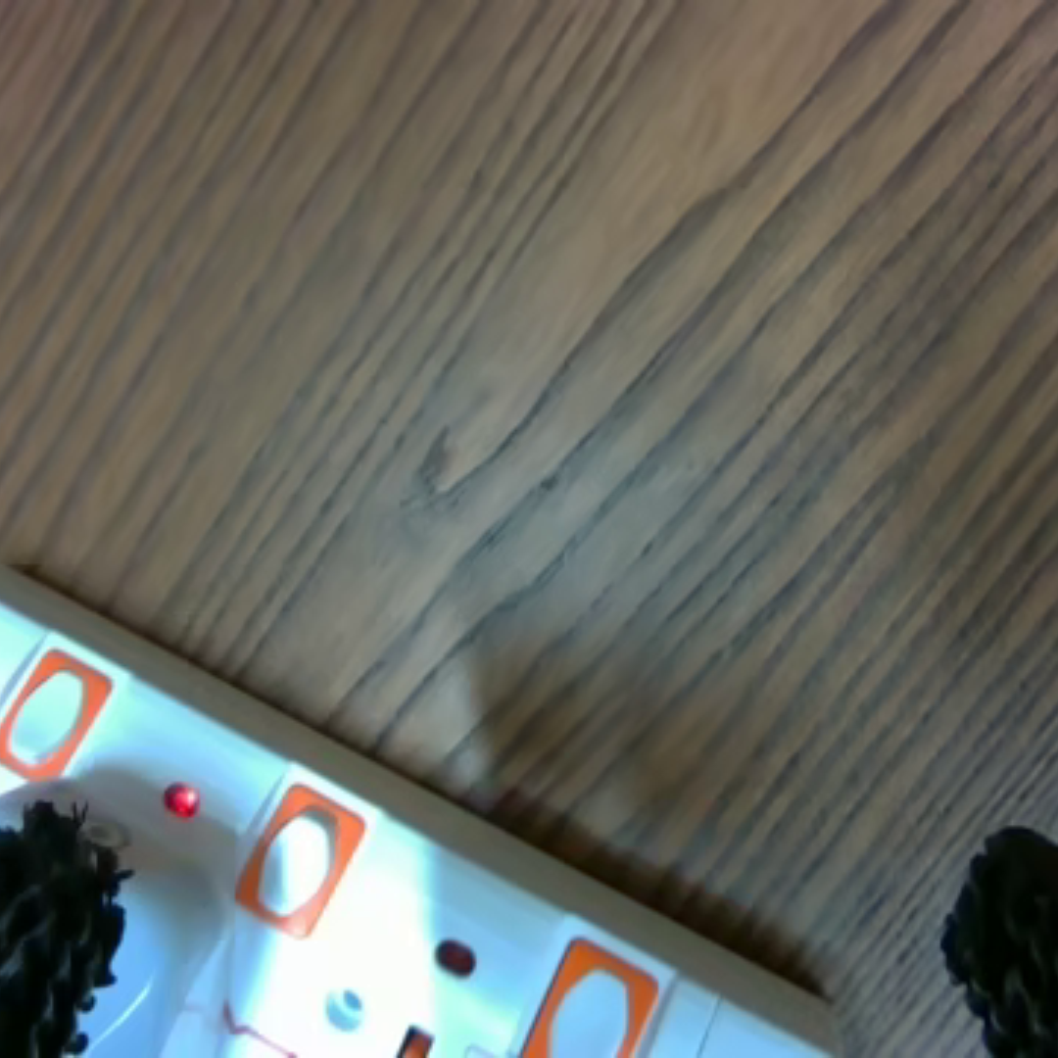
Query: Suppose someone exchanges the positions of the small red light located at (183,794) and the white adapter located at (360,927); where would the white adapter located at (360,927) sit relative to the small red light located at (183,794) in the photo, left or right?
Result: left
Query: Suppose the image is mirrored so that its left and right trade places. Is the orange-rimmed switch located at (312,833) then on the right or left side?
Result: right
Query: Would sliding the small red light located at (183,794) a little rightward in the image bring it nearer to the white adapter located at (360,927)?
Result: yes
Query: Starting from the centre of the picture, which direction leads toward the orange-rimmed switch located at (312,833), left or right?
Result: left
